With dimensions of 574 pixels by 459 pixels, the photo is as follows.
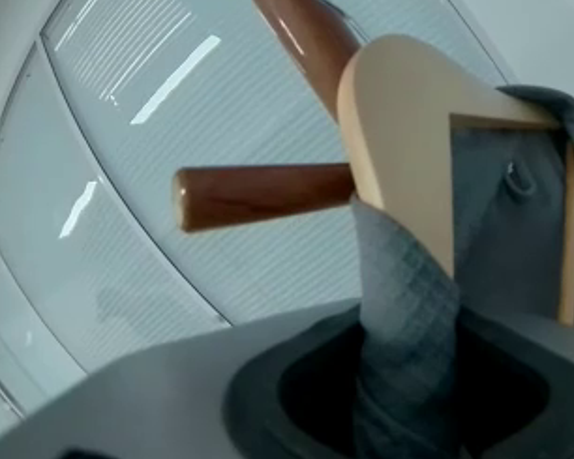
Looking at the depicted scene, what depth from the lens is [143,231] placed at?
2.883 ft

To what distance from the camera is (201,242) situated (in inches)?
33.21

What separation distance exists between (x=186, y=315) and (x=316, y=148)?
26.57 inches

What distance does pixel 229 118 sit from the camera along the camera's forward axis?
696 mm

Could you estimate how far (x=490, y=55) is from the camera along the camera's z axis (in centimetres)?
45.6

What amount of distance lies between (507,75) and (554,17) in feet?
0.739

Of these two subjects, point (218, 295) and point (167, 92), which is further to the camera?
point (218, 295)

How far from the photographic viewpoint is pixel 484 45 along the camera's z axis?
0.452 m

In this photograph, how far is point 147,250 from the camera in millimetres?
906

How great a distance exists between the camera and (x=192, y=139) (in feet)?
2.429

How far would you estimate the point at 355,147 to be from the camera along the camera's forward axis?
8.9 cm

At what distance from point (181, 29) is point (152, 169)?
0.372m

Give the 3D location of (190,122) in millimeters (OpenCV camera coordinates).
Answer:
(-258, -258, 725)

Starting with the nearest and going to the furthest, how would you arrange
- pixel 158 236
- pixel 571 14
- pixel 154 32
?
pixel 571 14 < pixel 154 32 < pixel 158 236

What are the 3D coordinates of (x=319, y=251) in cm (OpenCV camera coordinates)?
(8.3, 6.0, 76.3)

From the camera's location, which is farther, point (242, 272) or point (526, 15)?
point (242, 272)

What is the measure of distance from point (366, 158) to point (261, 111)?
0.643 m

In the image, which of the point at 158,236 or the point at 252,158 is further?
the point at 158,236

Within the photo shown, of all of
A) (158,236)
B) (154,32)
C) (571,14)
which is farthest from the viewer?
(158,236)

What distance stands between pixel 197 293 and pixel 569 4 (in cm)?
130.9

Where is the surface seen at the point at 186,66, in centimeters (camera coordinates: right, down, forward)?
(-28.0, -38.8, 67.6)

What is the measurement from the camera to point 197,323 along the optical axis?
96.9 centimetres

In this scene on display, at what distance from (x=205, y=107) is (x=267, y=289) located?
507mm
